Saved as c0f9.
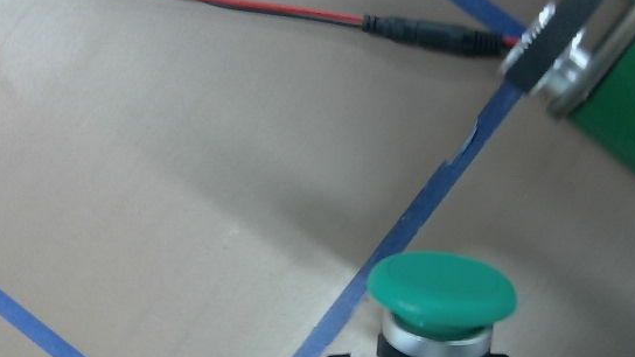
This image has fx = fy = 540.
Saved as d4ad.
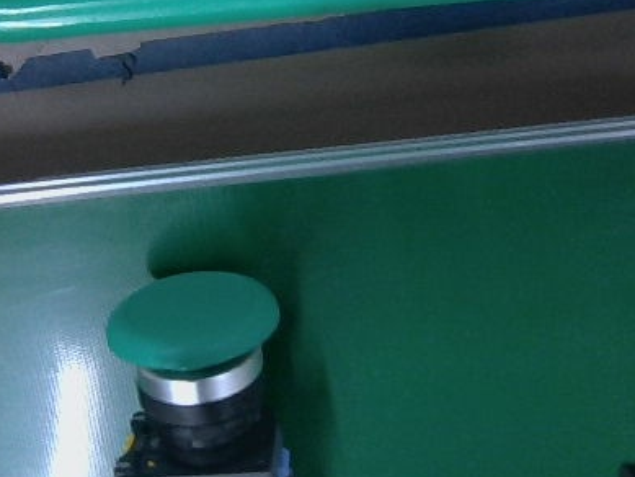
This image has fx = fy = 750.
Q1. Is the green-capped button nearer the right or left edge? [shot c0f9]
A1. right

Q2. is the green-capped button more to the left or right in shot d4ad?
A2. left

